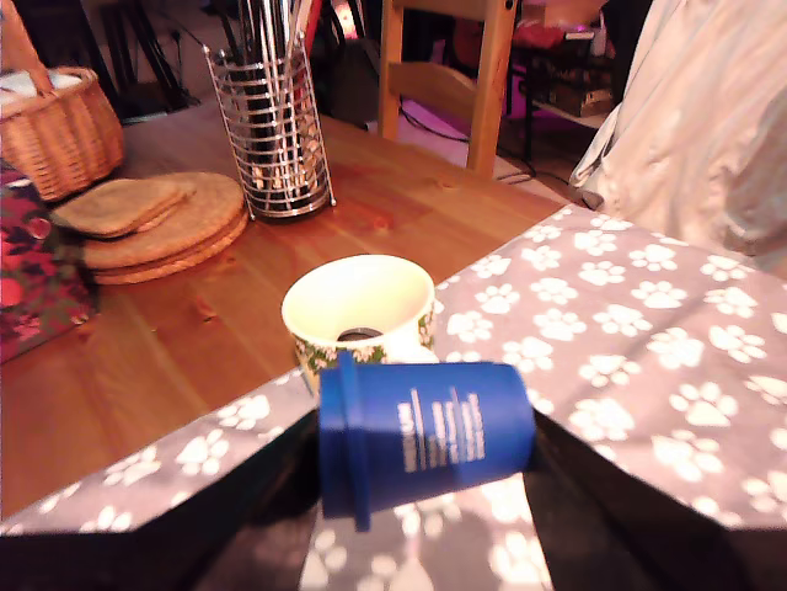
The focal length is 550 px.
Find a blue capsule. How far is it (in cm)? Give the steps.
Position in the image: (426, 437)
Opposite edges: (320, 441), (534, 441)
Apparent span = 534 − 320 = 214 px
True span ≈ 4.2 cm
Depth = focal length × true span ÷ apparent span = 550 × 4.2 ÷ 214 = 10.8 cm
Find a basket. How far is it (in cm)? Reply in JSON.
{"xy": [57, 129], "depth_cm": 61.4}
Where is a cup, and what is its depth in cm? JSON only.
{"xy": [355, 308], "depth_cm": 34.5}
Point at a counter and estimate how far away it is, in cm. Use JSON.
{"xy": [186, 357], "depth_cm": 40.2}
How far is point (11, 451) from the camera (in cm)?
34.6
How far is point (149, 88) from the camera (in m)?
3.238
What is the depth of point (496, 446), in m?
0.108
